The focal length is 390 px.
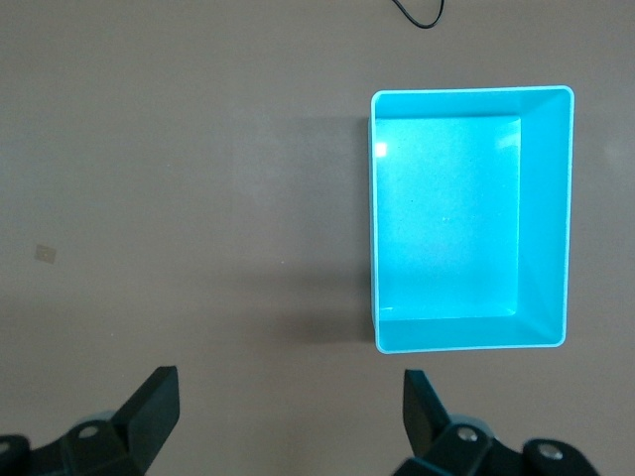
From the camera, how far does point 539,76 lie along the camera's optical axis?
0.544 metres

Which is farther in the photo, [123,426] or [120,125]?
[120,125]

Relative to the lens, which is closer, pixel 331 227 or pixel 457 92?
pixel 457 92

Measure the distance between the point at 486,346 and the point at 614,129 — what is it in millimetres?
373

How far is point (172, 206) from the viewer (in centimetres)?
55.8

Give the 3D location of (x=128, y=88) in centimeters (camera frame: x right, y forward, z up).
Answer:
(-27.2, 54.1, 21.4)

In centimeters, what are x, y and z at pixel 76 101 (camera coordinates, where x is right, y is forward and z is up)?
(-34.7, 54.2, 19.7)

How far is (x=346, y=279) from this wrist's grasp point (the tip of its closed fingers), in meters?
0.410

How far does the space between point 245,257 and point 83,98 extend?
0.322 meters

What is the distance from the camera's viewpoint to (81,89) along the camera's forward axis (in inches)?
21.28

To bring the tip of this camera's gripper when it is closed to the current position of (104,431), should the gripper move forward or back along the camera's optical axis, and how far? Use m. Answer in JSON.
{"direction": "back", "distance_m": 0.055}

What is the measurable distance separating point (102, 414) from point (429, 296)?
1.751ft

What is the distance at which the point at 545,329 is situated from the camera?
19.78 inches

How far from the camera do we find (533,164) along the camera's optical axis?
523 mm

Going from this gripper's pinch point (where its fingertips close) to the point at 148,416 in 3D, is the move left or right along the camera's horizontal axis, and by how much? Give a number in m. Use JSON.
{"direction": "left", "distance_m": 0.045}

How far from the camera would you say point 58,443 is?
0.351 ft

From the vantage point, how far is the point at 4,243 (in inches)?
22.12

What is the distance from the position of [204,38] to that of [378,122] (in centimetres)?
27.1

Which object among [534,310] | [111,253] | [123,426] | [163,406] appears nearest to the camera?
[123,426]

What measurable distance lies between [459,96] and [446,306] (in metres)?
0.298

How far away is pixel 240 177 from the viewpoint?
0.555 metres

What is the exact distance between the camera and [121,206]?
21.96 inches

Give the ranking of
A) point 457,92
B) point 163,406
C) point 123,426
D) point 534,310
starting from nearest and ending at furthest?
point 123,426
point 163,406
point 457,92
point 534,310

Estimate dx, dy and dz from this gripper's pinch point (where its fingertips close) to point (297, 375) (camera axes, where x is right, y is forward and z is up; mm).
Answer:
(-24, 421, -148)

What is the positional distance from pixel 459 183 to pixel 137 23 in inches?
20.09

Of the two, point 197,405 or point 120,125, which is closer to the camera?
point 120,125

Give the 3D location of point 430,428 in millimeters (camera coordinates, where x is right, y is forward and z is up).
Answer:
(33, 114, -57)
